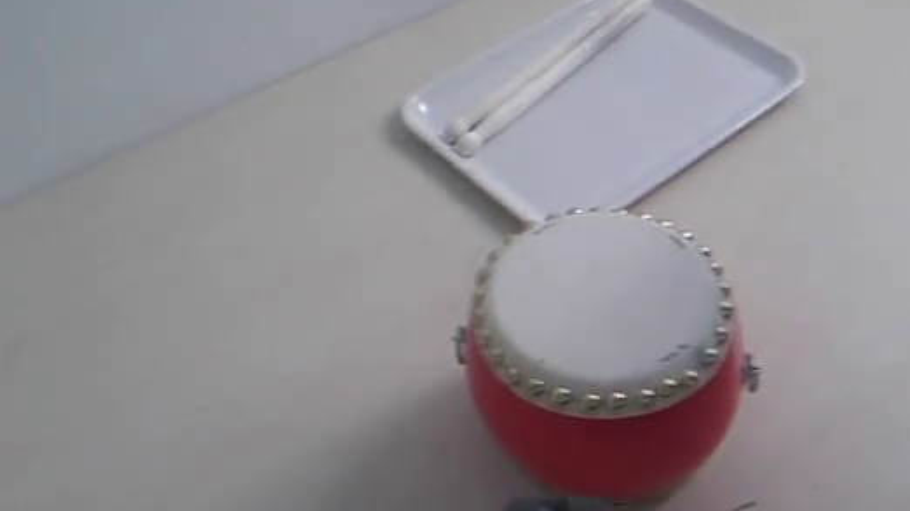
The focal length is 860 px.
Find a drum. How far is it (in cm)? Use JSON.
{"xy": [611, 367], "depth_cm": 36.7}
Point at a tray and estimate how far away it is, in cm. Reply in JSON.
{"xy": [687, 79], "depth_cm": 64.1}
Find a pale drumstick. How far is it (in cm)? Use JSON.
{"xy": [541, 88], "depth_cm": 63.1}
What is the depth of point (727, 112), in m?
0.616
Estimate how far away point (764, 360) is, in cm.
49.3
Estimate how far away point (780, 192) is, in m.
0.572
